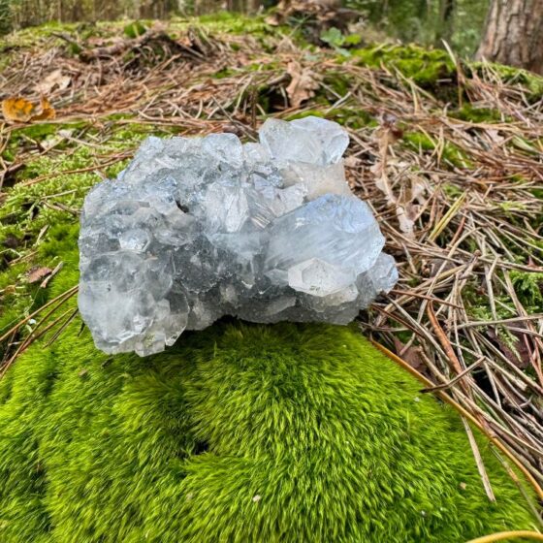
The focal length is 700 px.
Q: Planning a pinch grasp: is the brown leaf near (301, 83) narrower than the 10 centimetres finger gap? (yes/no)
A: Yes.
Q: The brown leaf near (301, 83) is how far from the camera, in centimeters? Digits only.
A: 70.0
